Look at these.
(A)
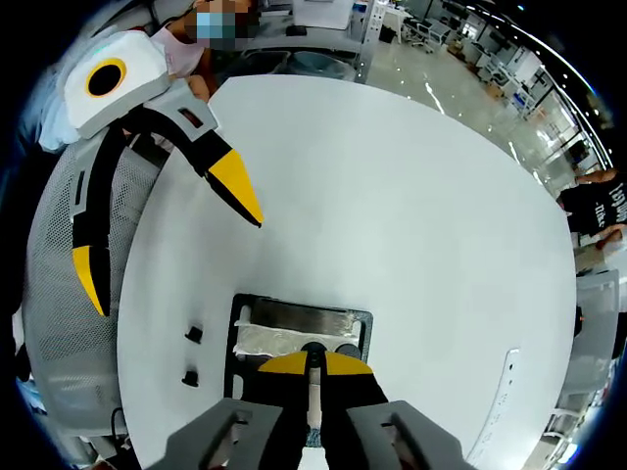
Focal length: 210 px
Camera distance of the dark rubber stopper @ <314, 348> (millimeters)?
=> 120
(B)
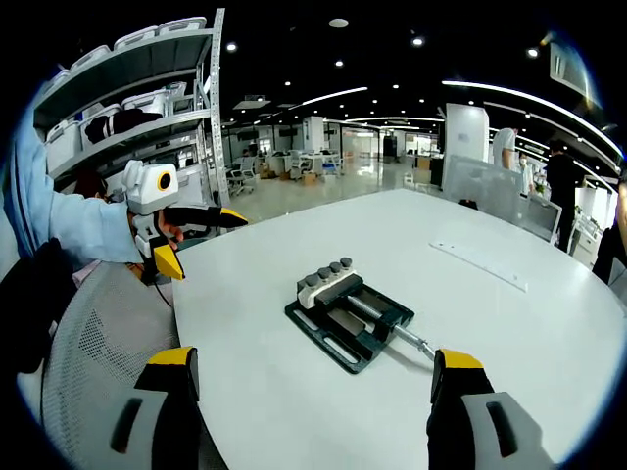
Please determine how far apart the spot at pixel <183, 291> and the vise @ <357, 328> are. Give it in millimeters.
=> 336
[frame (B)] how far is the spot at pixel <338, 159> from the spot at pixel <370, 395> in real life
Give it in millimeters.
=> 5292
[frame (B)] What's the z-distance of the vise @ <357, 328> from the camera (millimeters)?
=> 243
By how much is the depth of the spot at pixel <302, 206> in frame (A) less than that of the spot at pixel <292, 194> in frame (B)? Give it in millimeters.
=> 3702
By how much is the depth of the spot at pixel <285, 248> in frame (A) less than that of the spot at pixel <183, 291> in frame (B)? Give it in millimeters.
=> 143
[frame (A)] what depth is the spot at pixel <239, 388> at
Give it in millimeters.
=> 162
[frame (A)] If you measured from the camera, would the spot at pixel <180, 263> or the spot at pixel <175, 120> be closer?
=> spot at pixel <175, 120>
